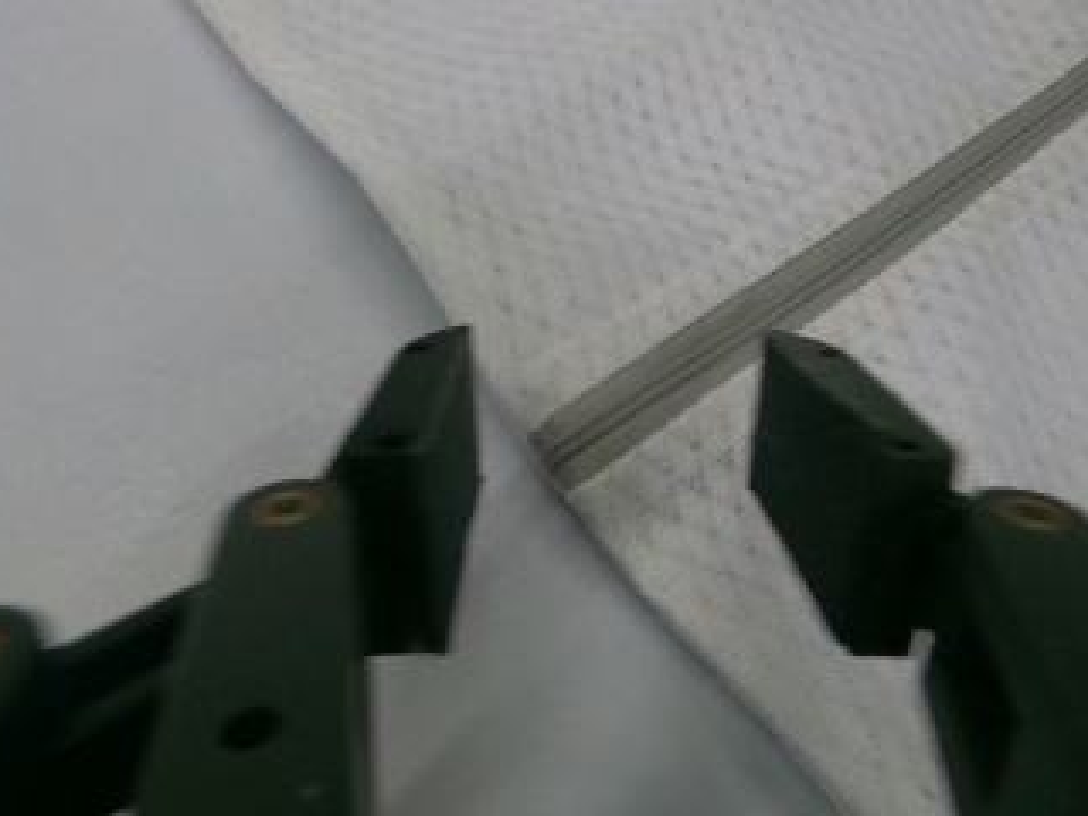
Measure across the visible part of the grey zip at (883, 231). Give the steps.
Physical size ≈ 1.3 cm
Opposite edges: (868, 211), (902, 258)
Size in pixels = sqrt((902 - 868)^2 + (258 - 211)^2) = 58 px
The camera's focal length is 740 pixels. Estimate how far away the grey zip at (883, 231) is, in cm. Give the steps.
Depth = focal length * physical size / size in pixels = 740 * 1.3 / 58 = 16.6 cm
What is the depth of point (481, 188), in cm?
15.9
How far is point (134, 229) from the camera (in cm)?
15.2
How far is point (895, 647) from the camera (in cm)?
8.1
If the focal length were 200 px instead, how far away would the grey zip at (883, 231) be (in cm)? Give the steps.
Depth = focal length * physical size / size in pixels = 200 * 1.3 / 58 = 4.5 cm
